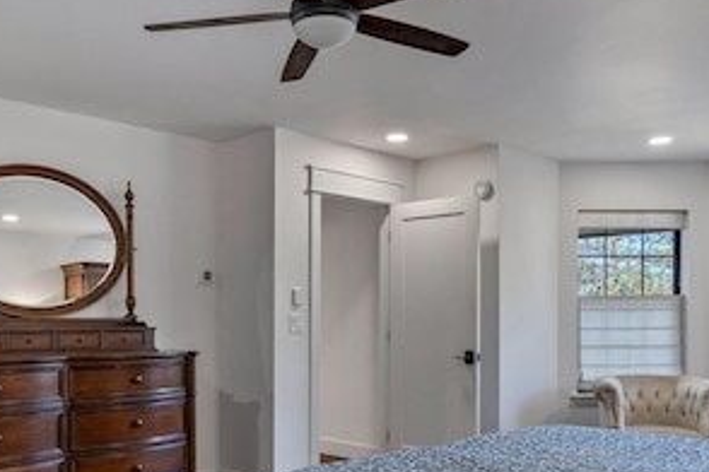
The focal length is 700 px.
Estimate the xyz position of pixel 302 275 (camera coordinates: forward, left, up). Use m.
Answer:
(4.92, 0.38, -0.30)

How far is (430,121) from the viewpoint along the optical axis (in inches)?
189

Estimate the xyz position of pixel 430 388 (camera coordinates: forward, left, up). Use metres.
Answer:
(5.25, -0.57, -1.18)

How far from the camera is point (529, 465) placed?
2.46 meters

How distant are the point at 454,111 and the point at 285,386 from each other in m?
2.11

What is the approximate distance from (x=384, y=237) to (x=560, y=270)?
4.87 ft

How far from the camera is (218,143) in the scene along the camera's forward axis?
5266 millimetres

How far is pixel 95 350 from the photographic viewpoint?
4.15 metres

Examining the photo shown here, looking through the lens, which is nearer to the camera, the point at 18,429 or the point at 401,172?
the point at 18,429

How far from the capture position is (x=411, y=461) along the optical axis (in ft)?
8.20

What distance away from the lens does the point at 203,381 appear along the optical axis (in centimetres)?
495

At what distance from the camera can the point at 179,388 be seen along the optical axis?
14.1ft

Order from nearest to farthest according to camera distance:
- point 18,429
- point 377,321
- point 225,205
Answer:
point 18,429
point 225,205
point 377,321

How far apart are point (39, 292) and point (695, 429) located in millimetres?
4481

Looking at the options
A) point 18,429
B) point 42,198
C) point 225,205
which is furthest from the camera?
point 225,205

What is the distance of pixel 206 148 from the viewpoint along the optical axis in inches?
205

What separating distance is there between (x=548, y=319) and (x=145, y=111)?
349 cm

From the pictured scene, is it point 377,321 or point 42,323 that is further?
point 377,321

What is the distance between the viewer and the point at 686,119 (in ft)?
15.6

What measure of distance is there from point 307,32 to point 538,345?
382 cm

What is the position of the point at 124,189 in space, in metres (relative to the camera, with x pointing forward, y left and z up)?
(4.66, 1.55, 0.30)

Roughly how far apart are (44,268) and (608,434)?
331 cm

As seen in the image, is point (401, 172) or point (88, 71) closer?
point (88, 71)
